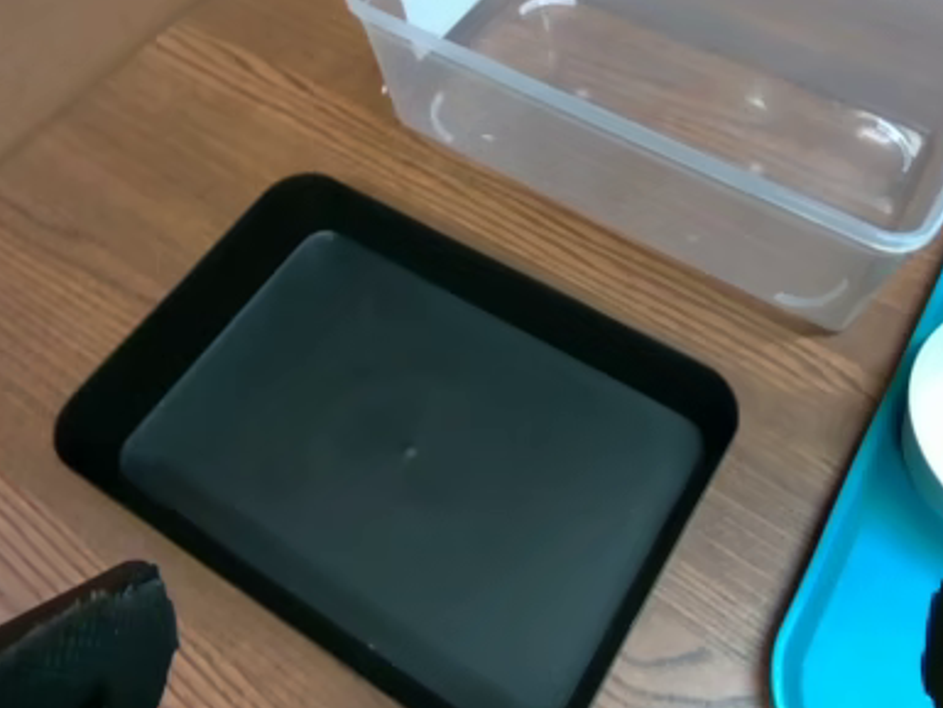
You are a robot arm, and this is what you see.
The black tray is approximately 27.1 cm in width.
The black tray appears at a camera distance of 39.0 cm.
